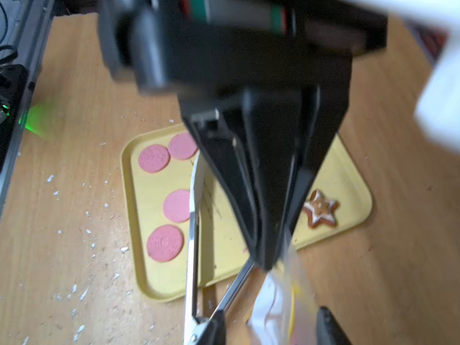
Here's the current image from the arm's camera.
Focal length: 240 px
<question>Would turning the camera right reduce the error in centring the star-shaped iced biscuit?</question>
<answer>Yes</answer>
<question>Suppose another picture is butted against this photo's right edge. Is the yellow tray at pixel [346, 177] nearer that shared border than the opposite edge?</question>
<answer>Yes</answer>
